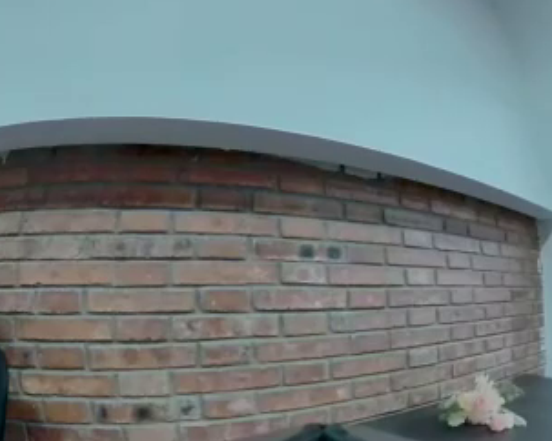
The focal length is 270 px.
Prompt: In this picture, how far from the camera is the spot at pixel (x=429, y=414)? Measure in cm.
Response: The camera is 51.6cm from the spot at pixel (x=429, y=414).

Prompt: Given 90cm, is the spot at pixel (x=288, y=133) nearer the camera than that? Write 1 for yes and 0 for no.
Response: 1

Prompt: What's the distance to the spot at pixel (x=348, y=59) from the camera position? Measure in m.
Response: It's 0.700m away.

